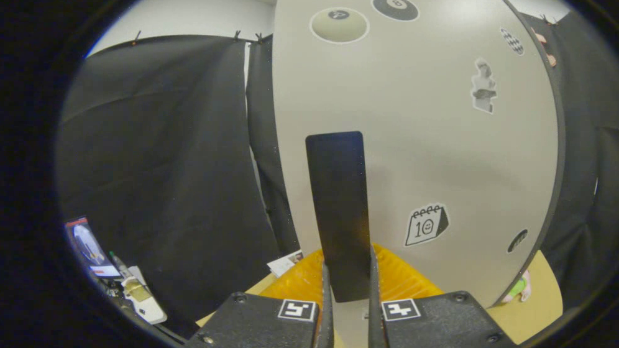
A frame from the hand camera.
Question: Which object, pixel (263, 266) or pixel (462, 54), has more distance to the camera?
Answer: Pixel (263, 266)

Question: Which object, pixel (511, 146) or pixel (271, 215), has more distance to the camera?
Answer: Pixel (271, 215)

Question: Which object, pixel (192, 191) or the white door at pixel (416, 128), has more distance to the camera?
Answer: Pixel (192, 191)

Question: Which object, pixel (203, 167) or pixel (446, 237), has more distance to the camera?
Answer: Pixel (203, 167)

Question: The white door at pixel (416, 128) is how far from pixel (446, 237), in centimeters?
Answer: 12.8 centimeters

